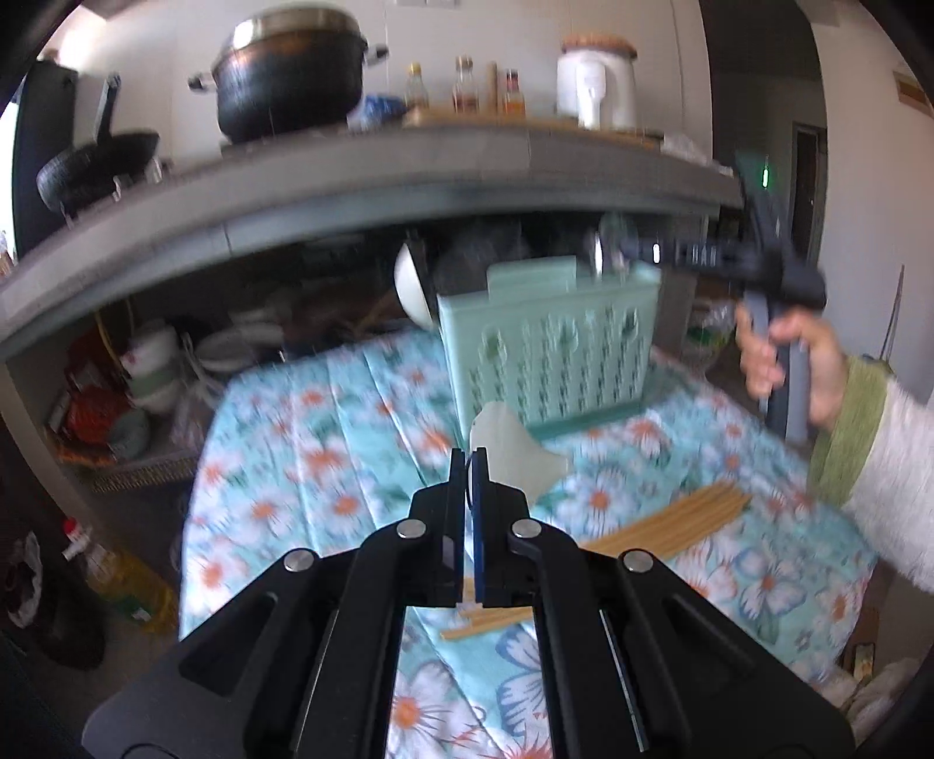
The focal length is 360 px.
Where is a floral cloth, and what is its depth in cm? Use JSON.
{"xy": [319, 452], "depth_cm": 30.3}
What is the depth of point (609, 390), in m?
0.307
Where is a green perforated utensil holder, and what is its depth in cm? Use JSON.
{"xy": [556, 344], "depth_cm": 26.9}
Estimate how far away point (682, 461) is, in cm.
27.3
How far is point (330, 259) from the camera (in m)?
0.730
